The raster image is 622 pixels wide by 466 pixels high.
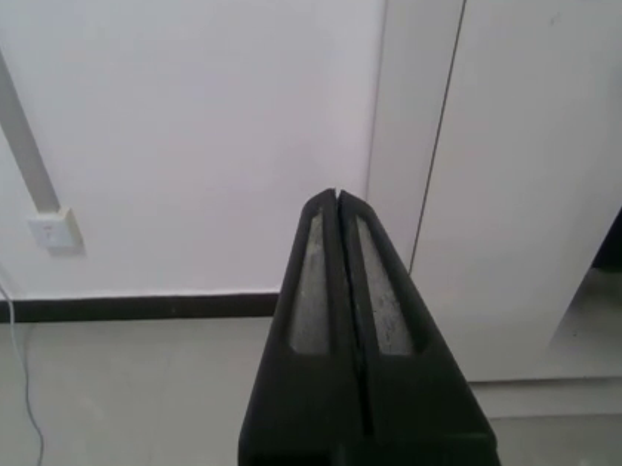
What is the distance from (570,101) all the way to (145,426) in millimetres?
687

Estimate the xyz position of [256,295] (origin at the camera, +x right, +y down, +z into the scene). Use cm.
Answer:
(-9.3, 10.5, 81.9)

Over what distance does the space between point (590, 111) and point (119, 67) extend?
500 mm

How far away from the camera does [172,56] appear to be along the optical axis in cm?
56.7

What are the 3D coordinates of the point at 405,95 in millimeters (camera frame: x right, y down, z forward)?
(94, -138, 485)

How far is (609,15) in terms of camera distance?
357 mm

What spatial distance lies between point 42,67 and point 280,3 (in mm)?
292

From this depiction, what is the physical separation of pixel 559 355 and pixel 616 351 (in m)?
0.090

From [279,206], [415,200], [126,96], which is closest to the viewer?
[415,200]

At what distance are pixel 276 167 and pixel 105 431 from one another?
46.5 cm

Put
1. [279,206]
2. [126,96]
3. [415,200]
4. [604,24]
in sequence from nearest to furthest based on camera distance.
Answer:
[604,24], [415,200], [126,96], [279,206]

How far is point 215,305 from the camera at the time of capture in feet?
2.698

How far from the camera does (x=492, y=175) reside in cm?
43.9

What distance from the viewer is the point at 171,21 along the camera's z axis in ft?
1.782

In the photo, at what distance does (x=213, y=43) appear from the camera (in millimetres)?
563

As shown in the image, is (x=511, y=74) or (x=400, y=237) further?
(x=400, y=237)

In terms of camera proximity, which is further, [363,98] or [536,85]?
[363,98]

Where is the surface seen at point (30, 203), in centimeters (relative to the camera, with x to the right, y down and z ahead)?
(-39.9, -4.2, 67.0)

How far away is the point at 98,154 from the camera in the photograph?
63.5 centimetres

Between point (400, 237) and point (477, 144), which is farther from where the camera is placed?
point (400, 237)

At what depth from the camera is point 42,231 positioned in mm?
683

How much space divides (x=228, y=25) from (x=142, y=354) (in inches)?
20.99

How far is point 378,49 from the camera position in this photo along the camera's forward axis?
57.9cm
